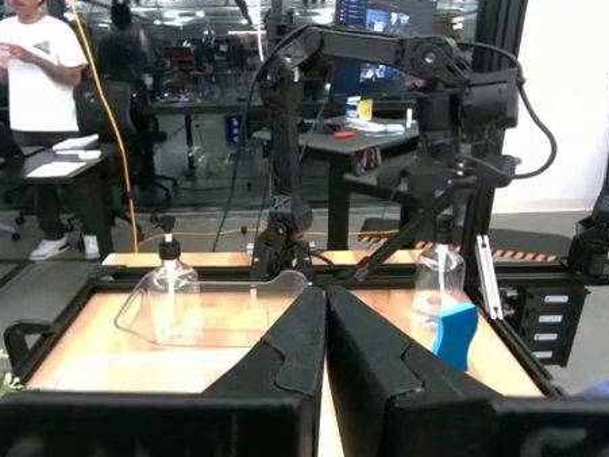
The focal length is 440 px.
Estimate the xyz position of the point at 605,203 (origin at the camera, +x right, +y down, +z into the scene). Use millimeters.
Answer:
(546, -45, 813)

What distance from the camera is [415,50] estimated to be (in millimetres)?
603

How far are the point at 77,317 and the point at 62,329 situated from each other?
0.052 meters

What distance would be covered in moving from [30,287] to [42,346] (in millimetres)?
1983

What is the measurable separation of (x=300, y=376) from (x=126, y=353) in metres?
0.672

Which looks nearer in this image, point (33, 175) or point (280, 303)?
point (280, 303)

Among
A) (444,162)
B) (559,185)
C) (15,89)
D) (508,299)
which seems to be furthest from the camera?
(559,185)

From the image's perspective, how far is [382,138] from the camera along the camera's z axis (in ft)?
4.905

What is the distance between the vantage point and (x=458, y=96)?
1.981 feet

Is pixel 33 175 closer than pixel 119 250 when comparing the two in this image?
Yes

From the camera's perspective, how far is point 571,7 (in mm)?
2907

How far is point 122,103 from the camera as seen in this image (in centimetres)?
246.3

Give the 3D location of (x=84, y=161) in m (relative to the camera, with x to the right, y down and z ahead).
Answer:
(-1.020, -0.309, 1.970)

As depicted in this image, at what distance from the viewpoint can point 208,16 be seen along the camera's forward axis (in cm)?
319.4

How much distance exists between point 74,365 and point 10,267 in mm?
2356

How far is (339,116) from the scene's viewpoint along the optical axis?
1718 millimetres

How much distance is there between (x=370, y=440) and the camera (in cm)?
6.7

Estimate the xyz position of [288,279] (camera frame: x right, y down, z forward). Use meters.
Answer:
(-0.031, 0.095, 0.816)

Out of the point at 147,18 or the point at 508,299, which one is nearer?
the point at 508,299

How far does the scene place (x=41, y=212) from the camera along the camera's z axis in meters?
2.557

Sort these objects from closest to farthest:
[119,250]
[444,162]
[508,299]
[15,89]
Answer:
[444,162], [508,299], [15,89], [119,250]

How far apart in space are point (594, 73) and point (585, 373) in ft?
7.436

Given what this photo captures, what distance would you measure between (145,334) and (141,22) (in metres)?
3.120
